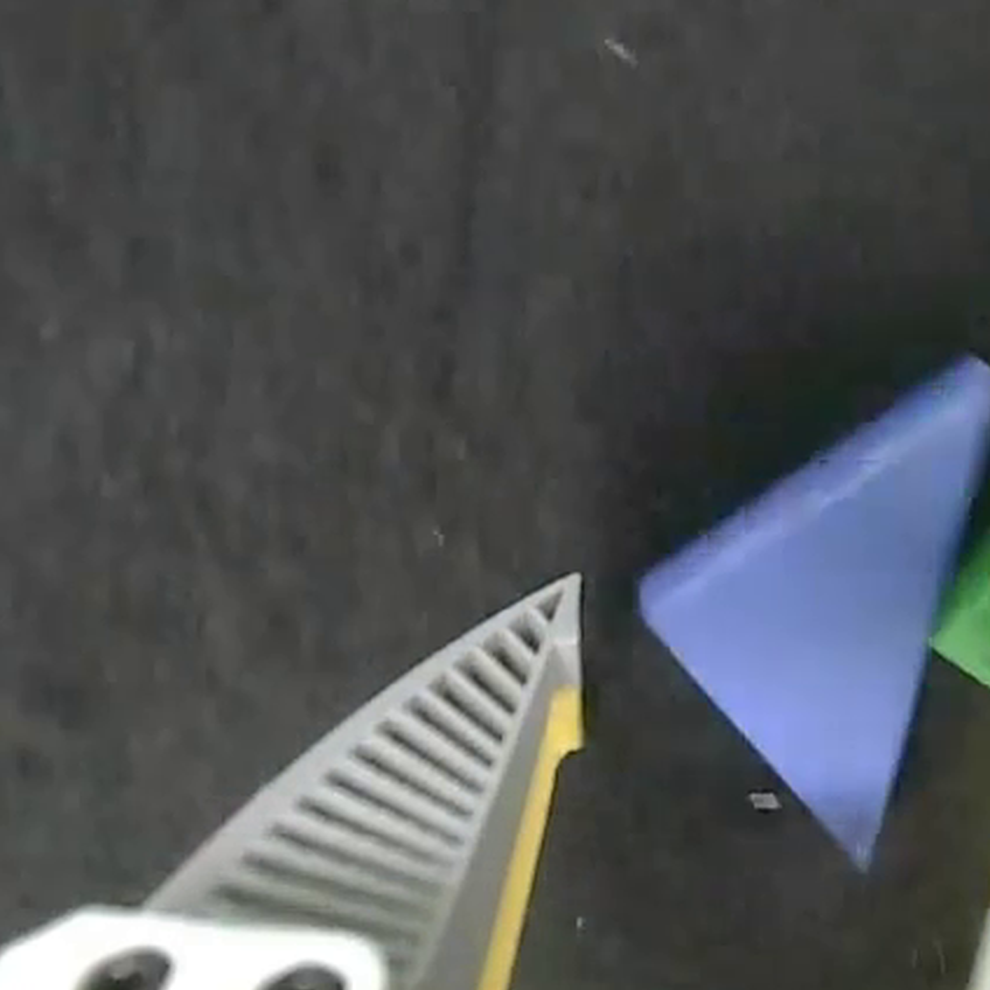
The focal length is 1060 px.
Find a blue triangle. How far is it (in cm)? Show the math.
Position in the image: (797, 610)
Opposite edges: (687, 548), (932, 617)
Size in the image = sqrt((932 - 687)^2 + (617 - 548)^2) = 255 px
Real size: about 2.8 cm
Depth = focal length * real size / size in the image = 1060 * 2.8 / 255 = 11.6 cm
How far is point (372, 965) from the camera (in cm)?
7.1
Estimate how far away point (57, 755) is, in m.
0.135
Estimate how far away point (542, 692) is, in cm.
10.8
